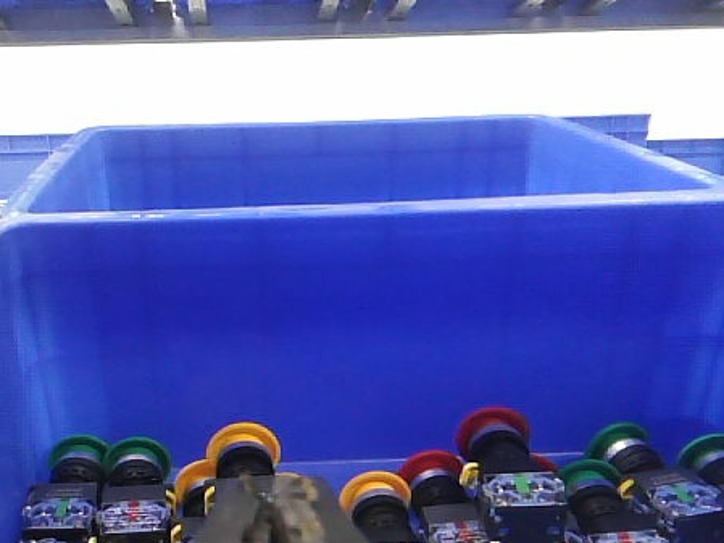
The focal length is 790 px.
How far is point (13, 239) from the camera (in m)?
0.411
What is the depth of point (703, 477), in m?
0.428
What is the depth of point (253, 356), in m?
0.453
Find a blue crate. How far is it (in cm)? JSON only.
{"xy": [252, 165], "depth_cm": 73.9}
